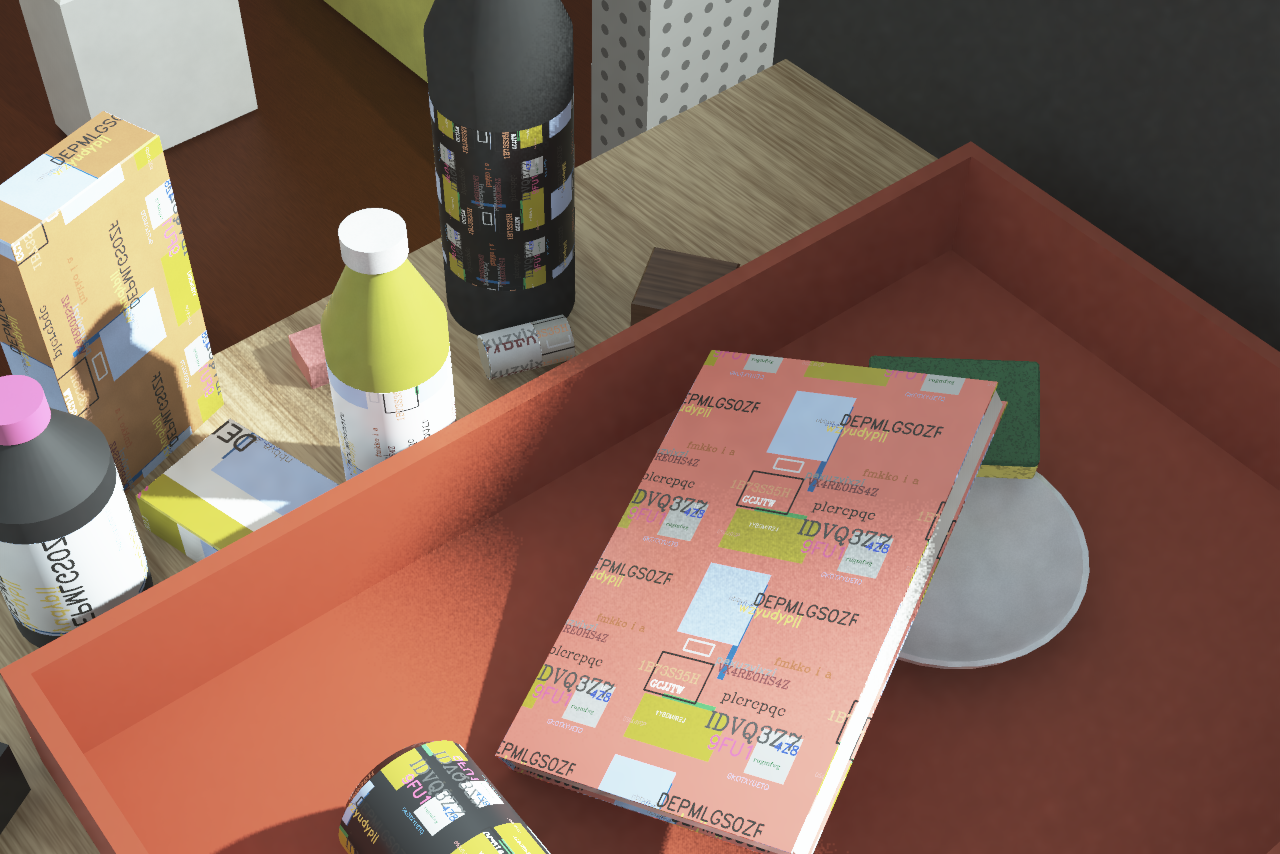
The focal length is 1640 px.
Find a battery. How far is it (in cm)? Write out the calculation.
Position in the image: (526, 347)
Edges: (480, 358), (572, 335)
Apparent size = √((572 − 480)² + (358 − 335)²) = 95 px
Actual size ≈ 5.3 cm
Depth = focal length × actual size ÷ apparent size = 1640 × 5.3 ÷ 95 = 91.5 cm
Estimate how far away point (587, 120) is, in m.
2.376
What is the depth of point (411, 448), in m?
0.788
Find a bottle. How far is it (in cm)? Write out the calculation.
Position in the image: (384, 345)
Edges: (324, 350), (447, 329)
Apparent size = √((447 − 324)² + (350 − 329)²) = 125 px
Actual size ≈ 5.7 cm
Depth = focal length × actual size ÷ apparent size = 1640 × 5.7 ÷ 125 = 74.8 cm
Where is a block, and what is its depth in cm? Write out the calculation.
Position in the image: (310, 355)
Edges: (304, 329), (314, 388)
Apparent size = √((314 − 304)² + (388 − 329)²) = 60 px
Actual size ≈ 3.4 cm
Depth = focal length × actual size ÷ apparent size = 1640 × 3.4 ÷ 60 = 92.9 cm
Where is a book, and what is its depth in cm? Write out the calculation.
Position in the image: (757, 596)
Edges: (649, 815), (843, 365)
Apparent size = √((843 − 649)² + (815 − 365)²) = 490 px
Actual size ≈ 23.4 cm
Depth = focal length × actual size ÷ apparent size = 1640 × 23.4 ÷ 490 = 78.3 cm
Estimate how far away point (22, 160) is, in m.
2.285
